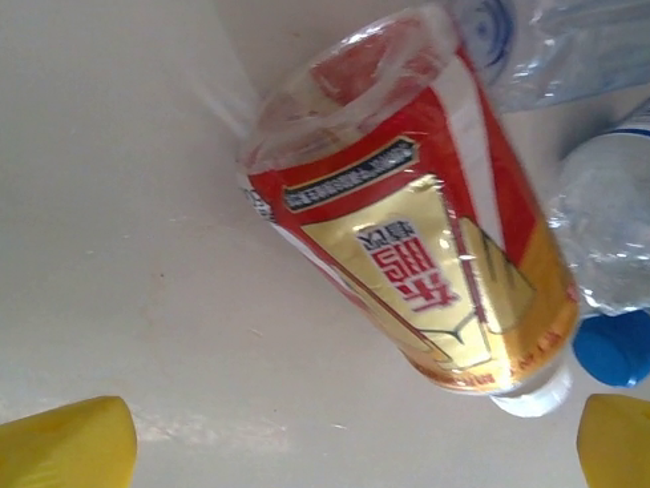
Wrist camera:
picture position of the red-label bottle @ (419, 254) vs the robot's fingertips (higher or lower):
Higher.
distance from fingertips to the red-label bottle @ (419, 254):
39 mm.
